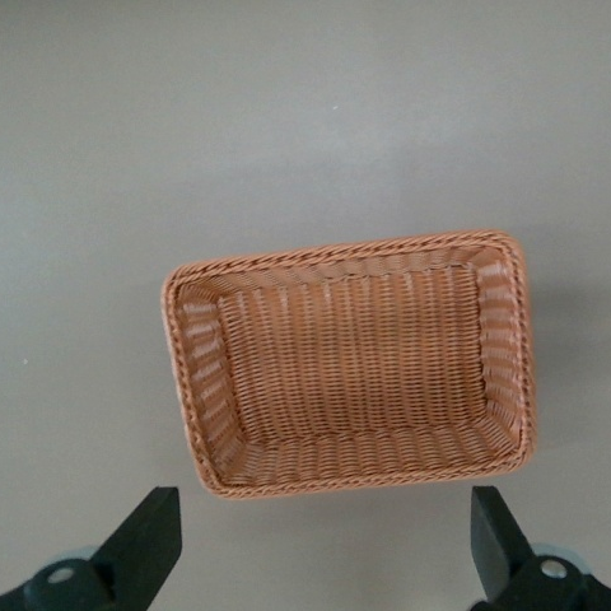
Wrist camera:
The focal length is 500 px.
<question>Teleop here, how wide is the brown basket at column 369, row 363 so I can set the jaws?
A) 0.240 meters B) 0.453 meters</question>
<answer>A</answer>
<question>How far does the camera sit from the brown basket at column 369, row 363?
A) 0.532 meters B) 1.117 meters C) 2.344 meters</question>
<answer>A</answer>
